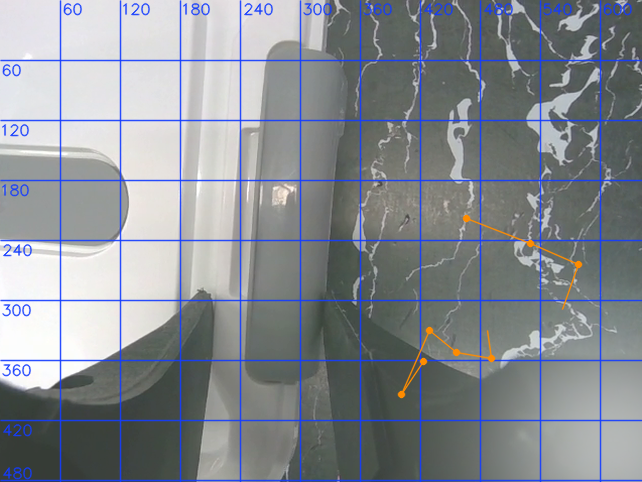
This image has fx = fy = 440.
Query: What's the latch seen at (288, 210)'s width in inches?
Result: Maybe 1.0 inches.
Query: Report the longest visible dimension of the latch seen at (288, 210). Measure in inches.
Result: 4.2 inches end to end.
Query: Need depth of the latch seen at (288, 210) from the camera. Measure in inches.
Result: Estimated at 5.5 inches.
